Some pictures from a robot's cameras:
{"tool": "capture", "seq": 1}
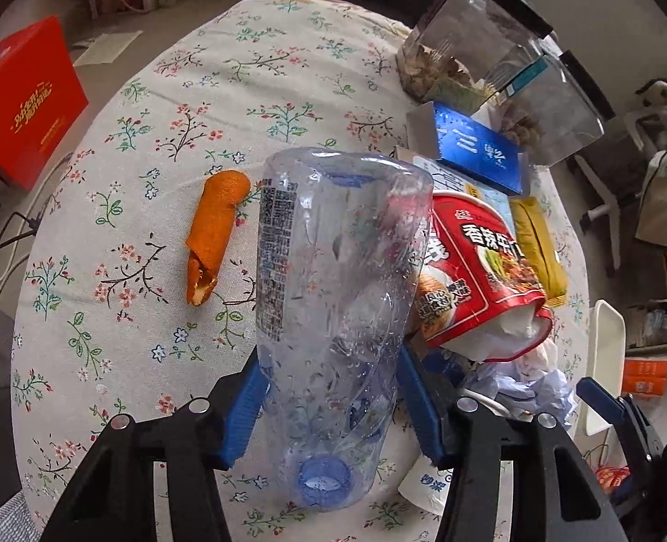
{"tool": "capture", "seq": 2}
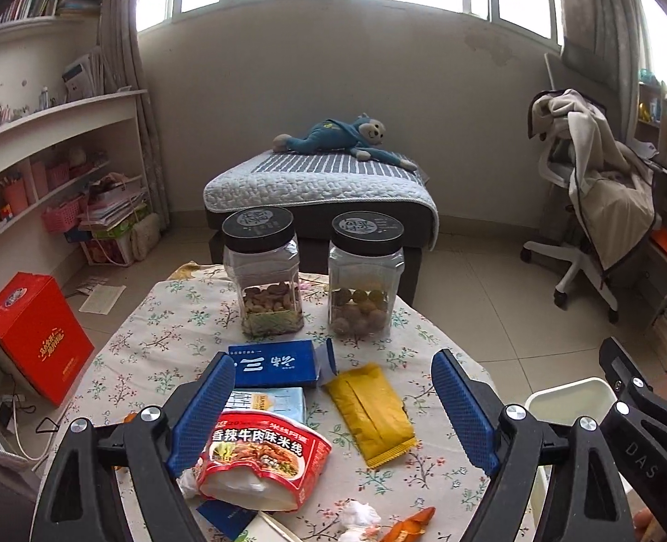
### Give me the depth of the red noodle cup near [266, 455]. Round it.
In this image, the depth of the red noodle cup near [266, 455] is roughly 19 cm.

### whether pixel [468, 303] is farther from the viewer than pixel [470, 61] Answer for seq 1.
no

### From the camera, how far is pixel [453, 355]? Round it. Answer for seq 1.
Measured from the camera, pixel [453, 355] is 16 cm away.

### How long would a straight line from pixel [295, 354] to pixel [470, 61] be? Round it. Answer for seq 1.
distance from pixel [295, 354] to pixel [470, 61] is roughly 28 cm

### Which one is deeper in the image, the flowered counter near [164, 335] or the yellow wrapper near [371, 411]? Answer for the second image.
Of the yellow wrapper near [371, 411] and the flowered counter near [164, 335], the one with the larger depth is the flowered counter.

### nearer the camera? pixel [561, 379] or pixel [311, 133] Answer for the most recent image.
Between pixel [561, 379] and pixel [311, 133], the lens is nearest to pixel [561, 379].

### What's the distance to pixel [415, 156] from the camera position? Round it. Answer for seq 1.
From the look of it, pixel [415, 156] is 18 cm from the camera.

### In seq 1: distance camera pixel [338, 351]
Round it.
The scene depth at pixel [338, 351] is 9 cm.

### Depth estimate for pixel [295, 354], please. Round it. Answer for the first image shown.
The distance from the camera to pixel [295, 354] comes out to 9 cm.

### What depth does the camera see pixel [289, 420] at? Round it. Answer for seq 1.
Pixel [289, 420] appears at a camera distance of 10 cm.

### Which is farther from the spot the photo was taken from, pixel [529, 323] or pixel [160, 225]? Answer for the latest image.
Given pixel [529, 323] and pixel [160, 225], the farther one from the lens is pixel [160, 225].

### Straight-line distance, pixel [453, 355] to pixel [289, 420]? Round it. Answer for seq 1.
The real-world distance between pixel [453, 355] and pixel [289, 420] is approximately 11 cm.

